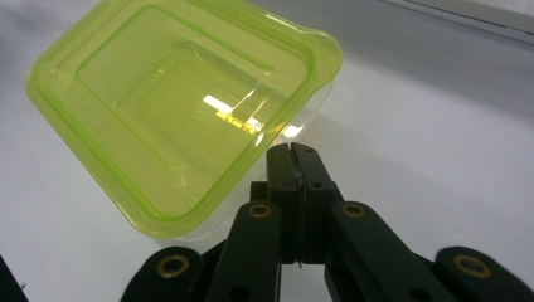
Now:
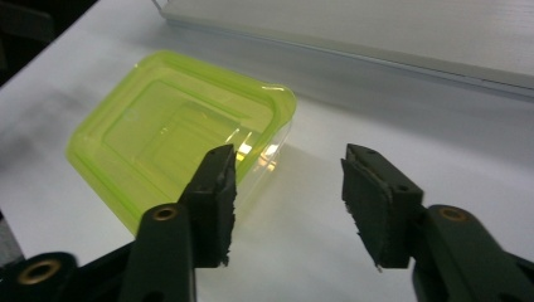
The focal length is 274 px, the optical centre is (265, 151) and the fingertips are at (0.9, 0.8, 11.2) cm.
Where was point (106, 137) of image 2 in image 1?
[80, 73]
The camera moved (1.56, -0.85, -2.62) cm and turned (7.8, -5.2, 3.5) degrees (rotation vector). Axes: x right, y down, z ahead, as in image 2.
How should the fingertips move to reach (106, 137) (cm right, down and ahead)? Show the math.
Same point in image 1: (80, 73)
Lens distortion: too large to triangulate
Depth by eye ≈ 21.1 cm
Right of the camera ≈ -12.4 cm
Down from the camera ≈ -1.1 cm
From the fingertips = (right, down, depth) - fingertips = (-12.4, -1.1, 21.1) - (0.9, 0.8, 11.2) = (-13.3, -1.9, 9.9) cm
Between the fingers? no
